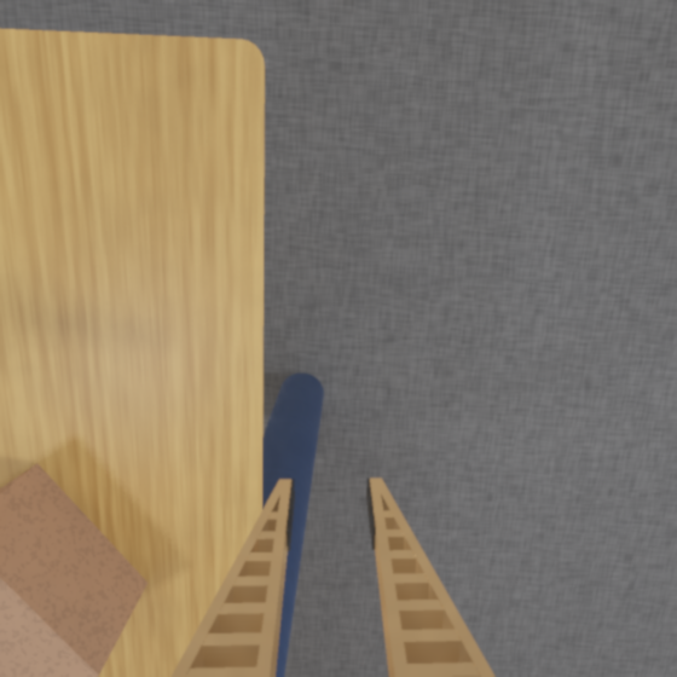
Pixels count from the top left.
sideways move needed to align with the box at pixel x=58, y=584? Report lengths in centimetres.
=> Something like 13.7 centimetres to the left.
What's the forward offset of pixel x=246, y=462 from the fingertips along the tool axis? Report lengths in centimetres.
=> About 9.2 centimetres, forward only.
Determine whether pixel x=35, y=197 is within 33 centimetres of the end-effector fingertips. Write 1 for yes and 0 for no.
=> 1
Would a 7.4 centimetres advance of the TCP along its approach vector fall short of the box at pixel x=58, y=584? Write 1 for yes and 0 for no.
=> 0
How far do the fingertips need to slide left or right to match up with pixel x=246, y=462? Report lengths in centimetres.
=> Just about 4.7 centimetres to the left.
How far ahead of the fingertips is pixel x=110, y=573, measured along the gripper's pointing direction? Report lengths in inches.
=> 2.9 inches along the approach axis.
